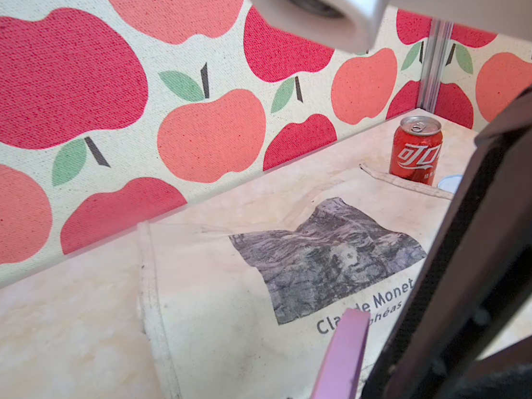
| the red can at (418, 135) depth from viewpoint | 42.2 cm |
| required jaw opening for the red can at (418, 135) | 6.3 cm |
